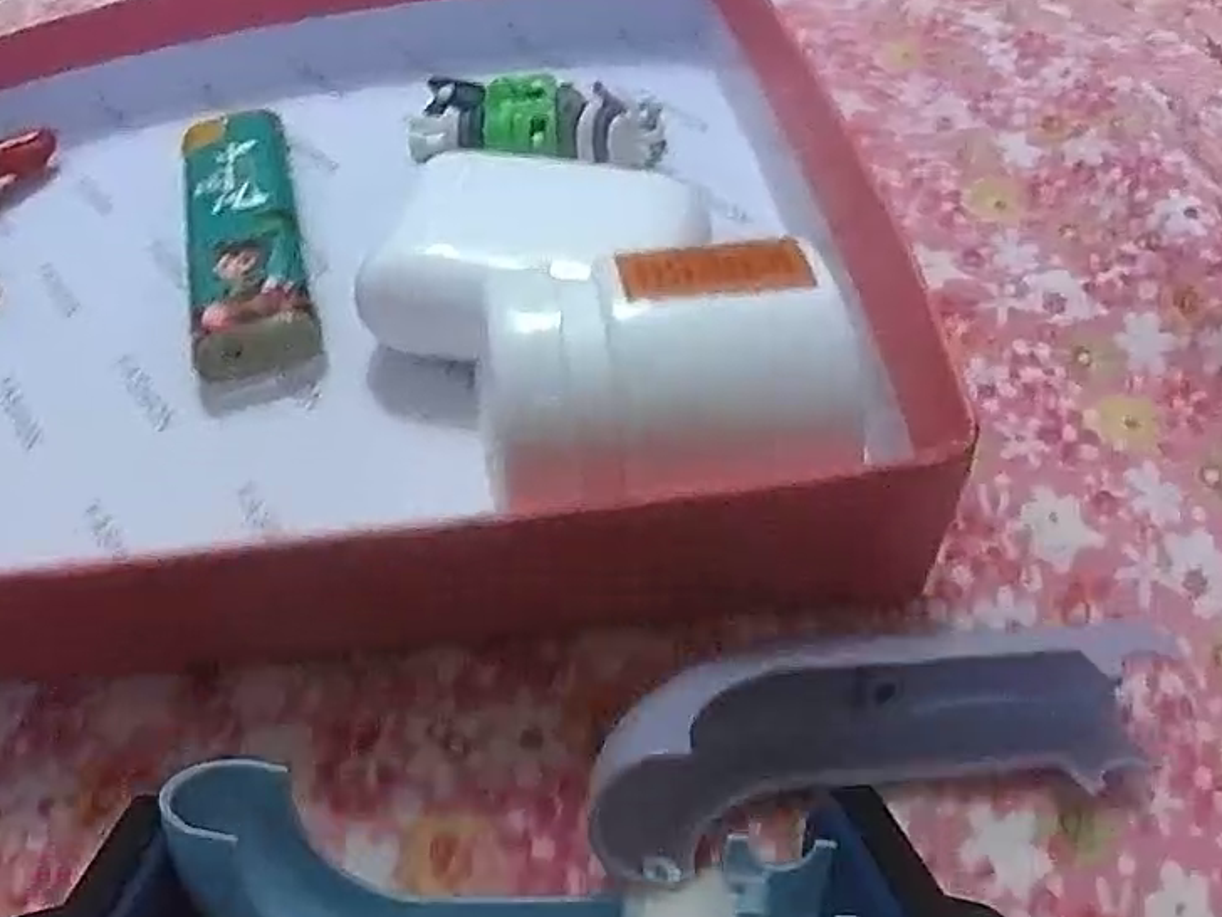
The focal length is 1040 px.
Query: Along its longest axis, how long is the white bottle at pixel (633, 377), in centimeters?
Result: 4.5
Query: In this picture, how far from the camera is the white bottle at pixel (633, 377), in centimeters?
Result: 11.4
